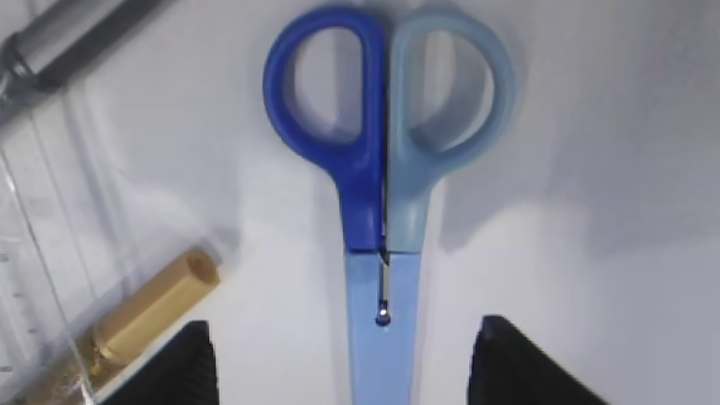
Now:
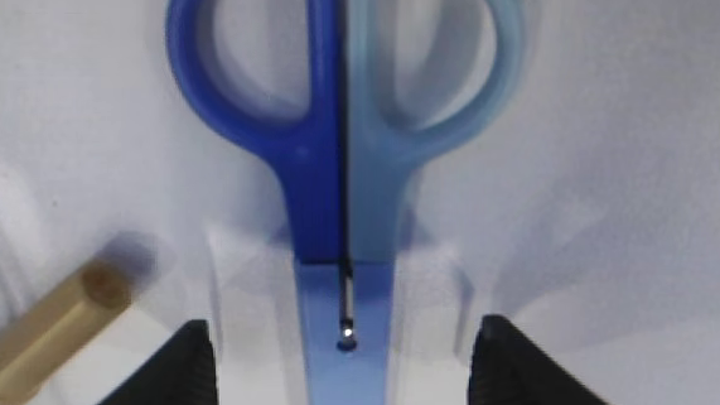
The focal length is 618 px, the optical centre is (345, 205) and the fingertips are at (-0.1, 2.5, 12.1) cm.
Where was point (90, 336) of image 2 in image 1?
[190, 305]
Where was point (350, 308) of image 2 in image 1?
[386, 290]
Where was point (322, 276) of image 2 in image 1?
[365, 264]
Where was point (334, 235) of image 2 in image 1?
[375, 230]
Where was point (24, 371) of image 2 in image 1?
[136, 333]
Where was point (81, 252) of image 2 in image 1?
[183, 242]
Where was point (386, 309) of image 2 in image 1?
[415, 290]
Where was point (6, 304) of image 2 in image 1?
[122, 283]
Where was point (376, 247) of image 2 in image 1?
[407, 240]
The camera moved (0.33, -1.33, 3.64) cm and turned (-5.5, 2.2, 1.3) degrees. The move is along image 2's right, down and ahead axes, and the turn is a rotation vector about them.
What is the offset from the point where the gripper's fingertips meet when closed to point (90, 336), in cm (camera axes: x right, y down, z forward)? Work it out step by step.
In image 1: (190, 305)
Lens distortion: small
Corrected for the turn = (190, 305) rotated by (5.5, -2.2, -1.3) degrees = (168, 249)
Parallax in y = 249 - 336 = -87 px
Pixels from centre = 249 - 205 = 44 px
Depth = (focal length * move down - pixels from centre * move ahead) / parallax = (618 * (-1.33) - 44 * 3.64) / (-87) = (-821.94 - 160.16) / (-87) = -982.1 / (-87) = 11.3 cm
Right of the camera = (x - centre x) * depth / focal length = (90 - 345) * 11.3 / 618 = -4.7 cm
Down from the camera = (y - centre y) * depth / focal length = (336 - 205) * 11.3 / 618 = 2.4 cm
From the fingertips = (right, down, depth) - fingertips = (-4.7, 2.4, 11.3) - (-0.1, 2.5, 12.1) = (-4.6, -0.1, -0.8) cm
If I closed now, would that point be between the fingertips? maybe
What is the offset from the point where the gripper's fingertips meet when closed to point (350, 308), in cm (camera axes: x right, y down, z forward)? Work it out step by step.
In image 1: (386, 290)
Lens distortion: small
Corrected for the turn = (386, 290) rotated by (5.5, -2.2, -1.3) degrees = (363, 229)
Parallax in y = 229 - 308 = -79 px
Pixels from centre = 229 - 205 = 24 px
Depth = (focal length * move down - pixels from centre * move ahead) / parallax = (618 * (-1.33) - 24 * 3.64) / (-79) = (-821.94 - 87.36) / (-79) = -909.3 / (-79) = 11.5 cm
Right of the camera = (x - centre x) * depth / focal length = (350 - 345) * 11.5 / 618 = 0.1 cm
Down from the camera = (y - centre y) * depth / focal length = (308 - 205) * 11.5 / 618 = 1.9 cm
From the fingertips = (right, down, depth) - fingertips = (0.1, 1.9, 11.5) - (-0.1, 2.5, 12.1) = (0.2, -0.6, -0.6) cm
If I closed now, would that point be between the fingertips? yes
